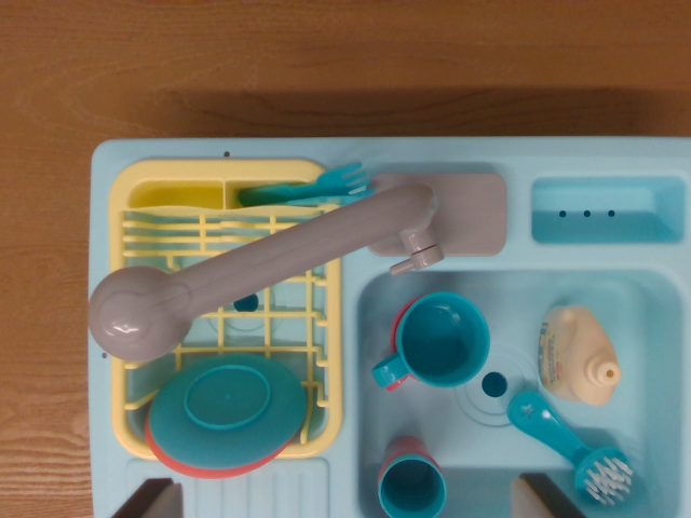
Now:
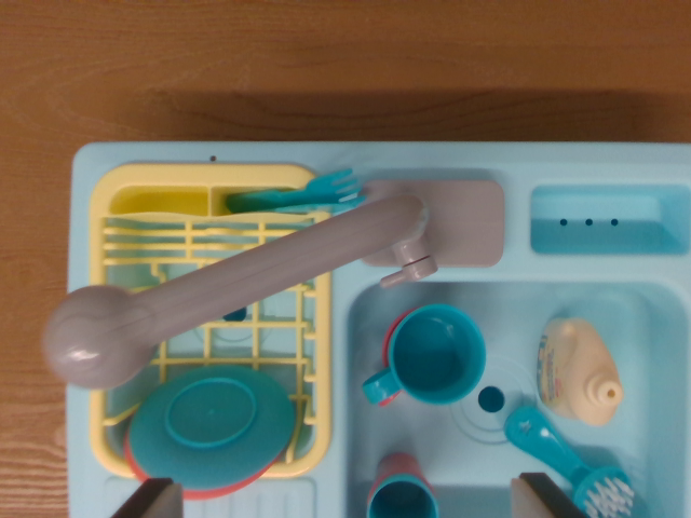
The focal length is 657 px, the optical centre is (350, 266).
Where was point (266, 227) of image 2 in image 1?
[277, 220]
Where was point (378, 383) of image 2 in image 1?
[387, 367]
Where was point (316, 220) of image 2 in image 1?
[326, 211]
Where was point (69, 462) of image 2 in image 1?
[91, 445]
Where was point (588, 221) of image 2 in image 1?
[587, 213]
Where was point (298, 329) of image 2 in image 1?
[308, 319]
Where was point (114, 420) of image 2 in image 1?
[135, 405]
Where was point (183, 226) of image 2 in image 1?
[197, 219]
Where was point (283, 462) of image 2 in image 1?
[298, 443]
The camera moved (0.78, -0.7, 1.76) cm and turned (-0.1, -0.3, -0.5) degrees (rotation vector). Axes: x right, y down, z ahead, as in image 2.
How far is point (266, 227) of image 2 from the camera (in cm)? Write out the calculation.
Same point in image 1: (277, 220)
Lens distortion: small
Without the rotation = (277, 220) rotated by (0.1, 0.3, 0.5) degrees = (281, 218)
Parallax in x = 281 - 266 = 15 px
Pixels from centre = 281 - 350 = -69 px
Depth = (focal length * move right - pixels from centre * move ahead) / parallax = (657 * 0.78 - (-69) * 1.76) / 15 = (512.46 - (-121.44)) / 15 = 633.9 / 15 = 42.3 cm
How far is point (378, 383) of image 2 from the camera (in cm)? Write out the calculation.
Same point in image 1: (387, 367)
Lens distortion: small
Without the rotation = (387, 367) rotated by (0.1, 0.3, 0.5) degrees = (390, 366)
Parallax in y = 366 - 383 = -17 px
Pixels from centre = 366 - 266 = 100 px
Depth = (focal length * move down - pixels from centre * move ahead) / parallax = (657 * (-0.7) - 100 * 1.76) / (-17) = (-459.9 - 176) / (-17) = -635.9 / (-17) = 37.4 cm
